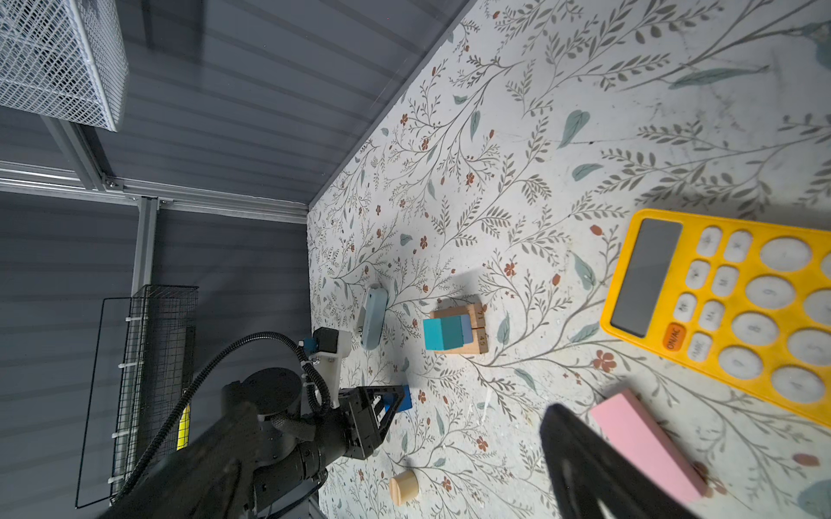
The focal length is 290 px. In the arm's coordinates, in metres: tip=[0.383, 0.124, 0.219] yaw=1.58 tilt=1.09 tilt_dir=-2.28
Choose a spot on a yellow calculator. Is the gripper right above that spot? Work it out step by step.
Yellow calculator: pixel (741, 309)
Where the gripper would land: (632, 352)
Gap right in the picture ~ 0.058 m
Gap up in the picture ~ 0.030 m
Picture right, in the arm's axes = (cos(yaw), sin(yaw)) = (cos(1.58), sin(1.58)) = (-0.009, 1.000)
Picture up, in the arm's axes = (-sin(yaw), cos(yaw)) = (-1.000, -0.009)
Move = gap right * picture right + gap up * picture up = 0.058 * (-0.009, 1.000) + 0.030 * (-1.000, -0.009) = (-0.031, 0.058) m
Target = tip + move = (0.383, 0.124) + (-0.031, 0.058) = (0.352, 0.182) m
Length of the move = sqrt((-0.031)**2 + 0.058**2) = 0.066 m
Lined up (within 0.02 m)? 0.066 >= 0.02, so no
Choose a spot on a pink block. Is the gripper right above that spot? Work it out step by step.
Pink block: pixel (643, 440)
Where the gripper would land: (632, 352)
Gap right in the picture ~ 0.005 m
Gap up in the picture ~ -0.051 m
Picture right, in the arm's axes = (cos(yaw), sin(yaw)) = (cos(1.58), sin(1.58)) = (-0.009, 1.000)
Picture up, in the arm's axes = (-sin(yaw), cos(yaw)) = (-1.000, -0.009)
Move = gap right * picture right + gap up * picture up = 0.005 * (-0.009, 1.000) + (-0.051) * (-1.000, -0.009) = (0.051, 0.005) m
Target = tip + move = (0.383, 0.124) + (0.051, 0.005) = (0.434, 0.129) m
Length of the move = sqrt(0.051**2 + 0.005**2) = 0.051 m
Lined up (within 0.02 m)? 0.051 >= 0.02, so no
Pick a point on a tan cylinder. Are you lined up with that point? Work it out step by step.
Tan cylinder: pixel (404, 487)
Where the gripper would land: (632, 352)
Gap right in the picture ~ -0.272 m
Gap up in the picture ~ -0.196 m
Picture right, in the arm's axes = (cos(yaw), sin(yaw)) = (cos(1.58), sin(1.58)) = (-0.009, 1.000)
Picture up, in the arm's axes = (-sin(yaw), cos(yaw)) = (-1.000, -0.009)
Move = gap right * picture right + gap up * picture up = -0.272 * (-0.009, 1.000) + (-0.196) * (-1.000, -0.009) = (0.198, -0.270) m
Target = tip + move = (0.383, 0.124) + (0.198, -0.270) = (0.581, -0.146) m
Length of the move = sqrt(0.198**2 + (-0.270)**2) = 0.335 m
Lined up (within 0.02 m)? 0.335 >= 0.02, so no
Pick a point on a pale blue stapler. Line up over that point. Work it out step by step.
Pale blue stapler: pixel (373, 321)
Where the gripper would land: (632, 352)
Gap right in the picture ~ -0.344 m
Gap up in the picture ~ 0.007 m
Picture right, in the arm's axes = (cos(yaw), sin(yaw)) = (cos(1.58), sin(1.58)) = (-0.009, 1.000)
Picture up, in the arm's axes = (-sin(yaw), cos(yaw)) = (-1.000, -0.009)
Move = gap right * picture right + gap up * picture up = -0.344 * (-0.009, 1.000) + 0.007 * (-1.000, -0.009) = (-0.004, -0.344) m
Target = tip + move = (0.383, 0.124) + (-0.004, -0.344) = (0.379, -0.220) m
Length of the move = sqrt((-0.004)**2 + (-0.344)**2) = 0.344 m
Lined up before the move (within 0.02 m)? 0.344 >= 0.02, so no
